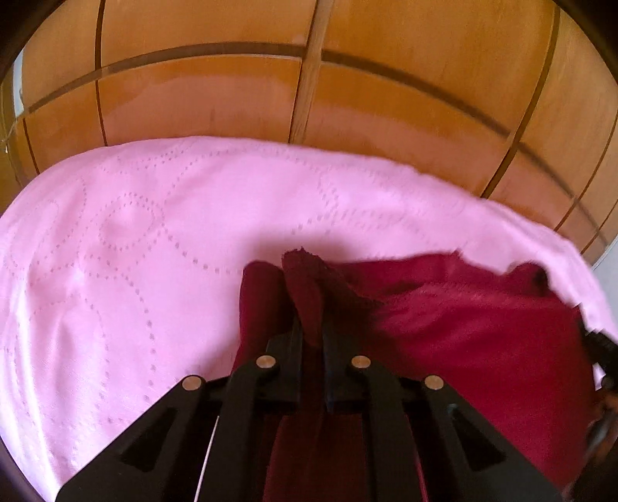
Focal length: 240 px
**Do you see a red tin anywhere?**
no

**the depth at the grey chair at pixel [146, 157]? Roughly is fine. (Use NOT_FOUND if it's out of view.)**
NOT_FOUND

**Check if the spot at pixel [446, 338] is closer to camera than the glossy wooden panelled wall at pixel [309, 77]. (Use NOT_FOUND if it's out of view.)**
yes

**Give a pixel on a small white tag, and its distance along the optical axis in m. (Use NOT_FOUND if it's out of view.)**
NOT_FOUND

**What is the distance between the camera and the spot at pixel [241, 205]? Roughly is fine.**
0.19 metres

